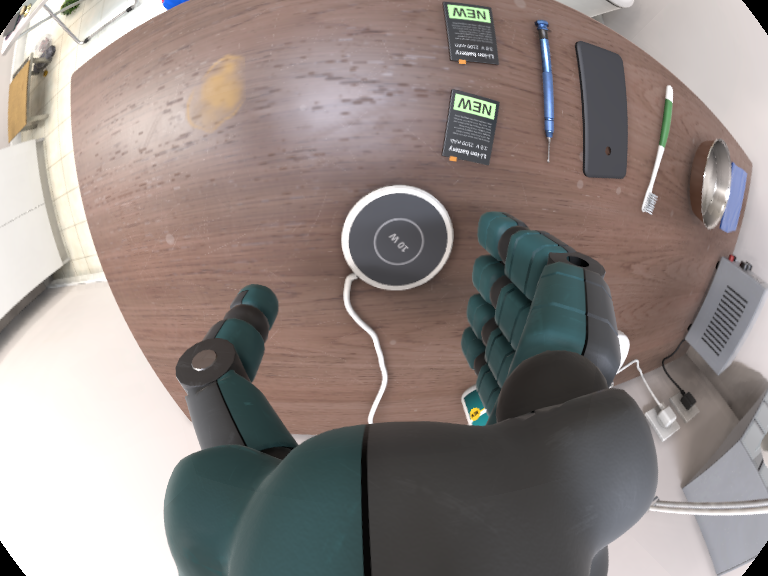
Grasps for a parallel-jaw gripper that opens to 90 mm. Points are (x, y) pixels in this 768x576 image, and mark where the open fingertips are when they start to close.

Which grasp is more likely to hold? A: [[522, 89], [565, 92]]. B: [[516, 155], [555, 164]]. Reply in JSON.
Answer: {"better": "A", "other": "slips"}

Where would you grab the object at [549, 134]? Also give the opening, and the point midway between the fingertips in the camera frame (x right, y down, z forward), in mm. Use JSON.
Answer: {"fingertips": [[531, 87], [557, 92]], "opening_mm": 31, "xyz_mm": [146, -180, 176]}

